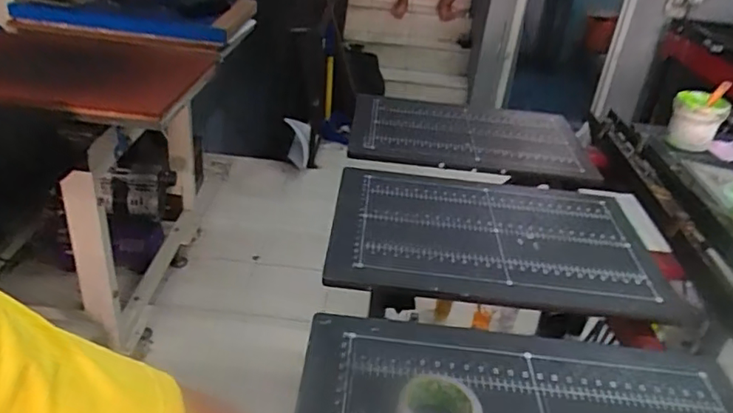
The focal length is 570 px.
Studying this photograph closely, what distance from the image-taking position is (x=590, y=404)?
2.404 feet

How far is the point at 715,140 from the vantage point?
4.923ft

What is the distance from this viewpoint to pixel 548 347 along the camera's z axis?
2.691 ft

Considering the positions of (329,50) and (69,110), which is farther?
(329,50)

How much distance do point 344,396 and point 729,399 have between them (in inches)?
20.25

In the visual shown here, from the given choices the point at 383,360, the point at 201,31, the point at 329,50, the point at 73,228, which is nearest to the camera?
the point at 383,360

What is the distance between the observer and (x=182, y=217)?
211.4 cm

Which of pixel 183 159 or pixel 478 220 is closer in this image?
pixel 478 220

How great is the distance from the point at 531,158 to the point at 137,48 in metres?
1.06

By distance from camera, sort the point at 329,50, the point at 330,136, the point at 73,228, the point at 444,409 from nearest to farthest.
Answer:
the point at 444,409
the point at 73,228
the point at 329,50
the point at 330,136

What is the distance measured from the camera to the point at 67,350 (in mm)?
306

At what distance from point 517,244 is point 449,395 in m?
0.42

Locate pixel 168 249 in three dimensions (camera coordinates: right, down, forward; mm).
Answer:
(-710, 155, 2040)

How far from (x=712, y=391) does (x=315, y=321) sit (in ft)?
1.79

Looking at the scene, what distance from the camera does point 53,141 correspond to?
122.9cm

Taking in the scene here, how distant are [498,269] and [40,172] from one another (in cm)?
101.6

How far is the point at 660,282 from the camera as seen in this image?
0.99 metres

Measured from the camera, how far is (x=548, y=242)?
3.447 ft

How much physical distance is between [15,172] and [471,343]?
1.07 metres

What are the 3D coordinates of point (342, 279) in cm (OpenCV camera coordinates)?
(-3.8, 11.6, 90.5)

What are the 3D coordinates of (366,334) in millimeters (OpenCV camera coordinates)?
(-1, 179, 800)

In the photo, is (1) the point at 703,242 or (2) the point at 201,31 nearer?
(1) the point at 703,242

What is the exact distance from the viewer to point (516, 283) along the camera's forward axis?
3.075 ft
